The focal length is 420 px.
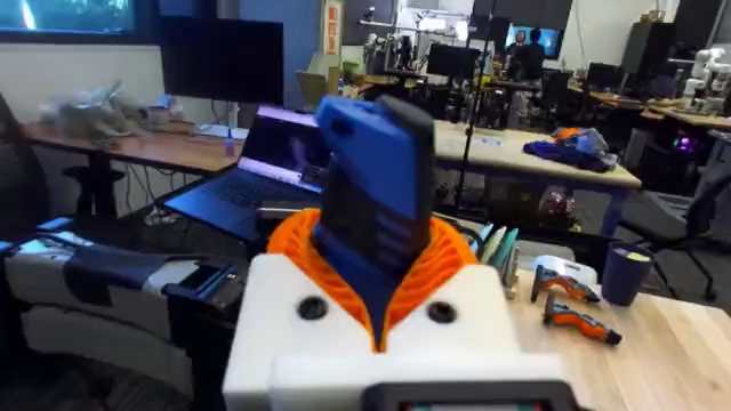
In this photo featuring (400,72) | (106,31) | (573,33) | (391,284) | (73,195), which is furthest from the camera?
(573,33)

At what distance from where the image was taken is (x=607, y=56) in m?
5.877

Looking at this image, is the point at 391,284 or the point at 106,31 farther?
the point at 106,31

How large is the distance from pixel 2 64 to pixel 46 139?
0.466 meters

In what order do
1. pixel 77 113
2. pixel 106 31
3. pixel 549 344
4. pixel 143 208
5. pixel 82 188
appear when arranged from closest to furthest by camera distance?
pixel 549 344
pixel 77 113
pixel 82 188
pixel 106 31
pixel 143 208

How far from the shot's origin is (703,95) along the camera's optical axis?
4.857 m

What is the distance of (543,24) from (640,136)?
2018 mm

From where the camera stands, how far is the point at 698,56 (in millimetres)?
4857

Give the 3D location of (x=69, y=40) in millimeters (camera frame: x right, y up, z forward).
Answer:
(-1504, 793, 2080)

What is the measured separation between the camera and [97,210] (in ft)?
6.853

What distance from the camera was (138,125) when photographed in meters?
1.953

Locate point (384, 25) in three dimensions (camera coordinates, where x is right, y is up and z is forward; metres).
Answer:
(0.161, 2.035, 4.889)

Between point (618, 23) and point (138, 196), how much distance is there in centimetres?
621.4

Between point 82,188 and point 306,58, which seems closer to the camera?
point 82,188

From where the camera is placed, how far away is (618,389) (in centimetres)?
58.3

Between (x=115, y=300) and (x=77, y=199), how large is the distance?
7.273ft

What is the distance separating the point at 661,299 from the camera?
82.1 centimetres

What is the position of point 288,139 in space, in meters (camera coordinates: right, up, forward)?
(-0.223, 0.161, 1.134)

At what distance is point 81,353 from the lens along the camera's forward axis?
433mm

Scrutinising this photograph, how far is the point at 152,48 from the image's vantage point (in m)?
2.629

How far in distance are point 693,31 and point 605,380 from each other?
253.82 inches

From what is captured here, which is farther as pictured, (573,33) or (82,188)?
(573,33)

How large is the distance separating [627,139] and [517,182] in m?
3.451
